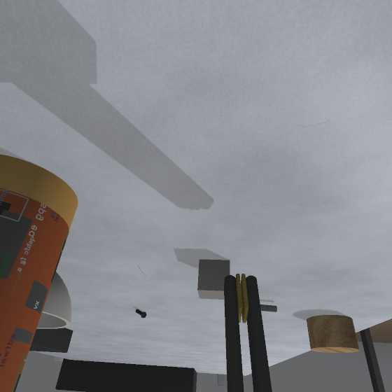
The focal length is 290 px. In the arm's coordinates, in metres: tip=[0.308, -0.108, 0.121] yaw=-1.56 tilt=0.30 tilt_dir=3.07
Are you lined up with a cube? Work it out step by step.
Cube: at (212, 277)
Going straight down, the gripper lands at: (238, 229)
Offset right in the picture ~ -0.014 m
Offset up in the picture ~ -0.044 m
Picture right, in the arm's axes = (cos(yaw), sin(yaw)) = (cos(-1.56), sin(-1.56)) = (0.011, -1.000)
Picture up, in the arm's axes = (-sin(yaw), cos(yaw)) = (1.000, 0.011)
Move = offset right * picture right + offset up * picture up = -0.014 * (0.011, -1.000) + (-0.044) * (1.000, 0.011) = (-0.044, 0.014) m
Goal = tip + move = (0.308, -0.108) + (-0.044, 0.014) = (0.264, -0.094) m
Length of the move = sqrt((-0.044)**2 + 0.014**2) = 0.046 m
Lined up (within 0.02 m)? 0.046 >= 0.02, so no
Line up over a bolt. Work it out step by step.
Bolt: at (141, 313)
Going straight down, the gripper lands at: (238, 229)
Offset right in the picture ~ -0.096 m
Offset up in the picture ~ -0.209 m
Picture right, in the arm's axes = (cos(yaw), sin(yaw)) = (cos(-1.56), sin(-1.56)) = (0.011, -1.000)
Picture up, in the arm's axes = (-sin(yaw), cos(yaw)) = (1.000, 0.011)
Move = offset right * picture right + offset up * picture up = -0.096 * (0.011, -1.000) + (-0.209) * (1.000, 0.011) = (-0.210, 0.094) m
Goal = tip + move = (0.308, -0.108) + (-0.210, 0.094) = (0.098, -0.014) m
Length of the move = sqrt((-0.210)**2 + 0.094**2) = 0.230 m
Lined up already (within 0.02 m)? 0.230 >= 0.02, so no
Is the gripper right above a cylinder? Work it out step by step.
Cylinder: at (332, 334)
Going straight down, the gripper lands at: (238, 229)
Offset right in the picture ~ 0.107 m
Offset up in the picture ~ -0.185 m
Picture right, in the arm's axes = (cos(yaw), sin(yaw)) = (cos(-1.56), sin(-1.56)) = (0.011, -1.000)
Picture up, in the arm's axes = (-sin(yaw), cos(yaw)) = (1.000, 0.011)
Move = offset right * picture right + offset up * picture up = 0.107 * (0.011, -1.000) + (-0.185) * (1.000, 0.011) = (-0.184, -0.109) m
Goal = tip + move = (0.308, -0.108) + (-0.184, -0.109) = (0.124, -0.217) m
Length of the move = sqrt((-0.184)**2 + (-0.109)**2) = 0.214 m
Lined up (within 0.02 m)? 0.214 >= 0.02, so no
